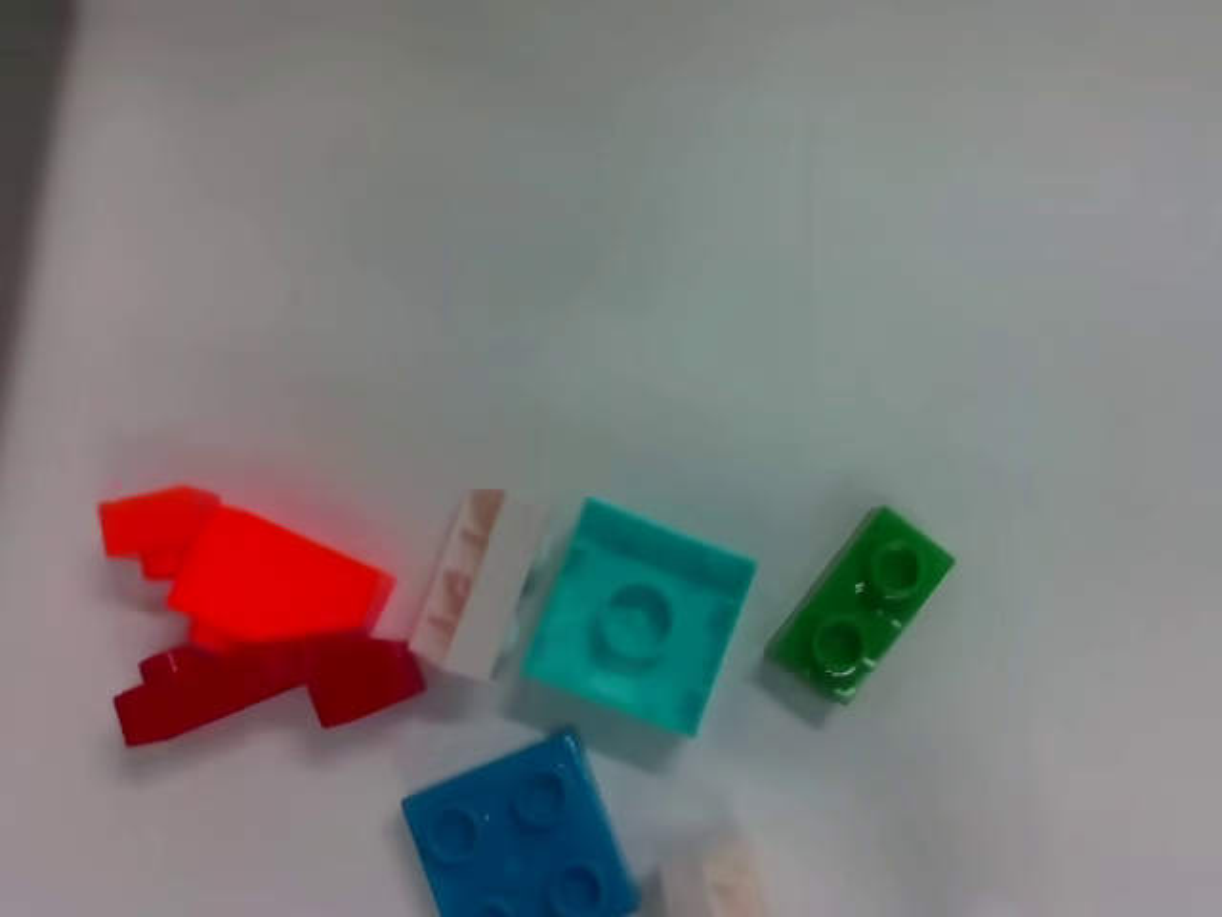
Judging by eye, the blue block at <520, 843> is 8 inches from the camera.
The Euclidean distance from the blue block at <520, 843> to the green block at <862, 602> measures 3 inches.
The teal block at <636, 614> appears at a camera distance of 8 inches.
The camera sees the green block at <862, 602> at a depth of 8 inches.
